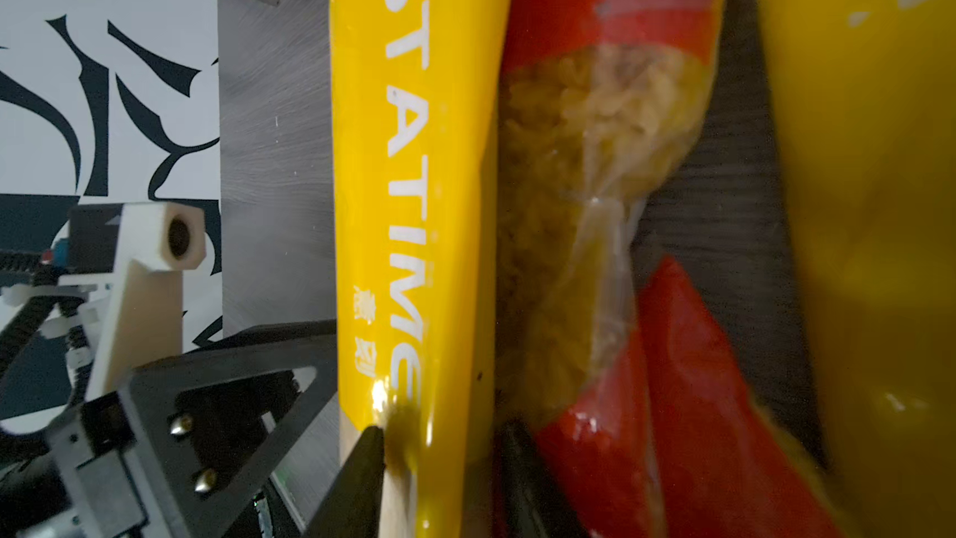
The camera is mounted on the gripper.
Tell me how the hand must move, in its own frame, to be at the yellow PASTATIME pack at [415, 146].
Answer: 0.3 in to the left, 2.6 in up, 0.7 in forward
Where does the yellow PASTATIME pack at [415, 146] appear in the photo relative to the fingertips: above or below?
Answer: Above
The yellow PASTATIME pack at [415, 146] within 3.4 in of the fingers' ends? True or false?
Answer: True
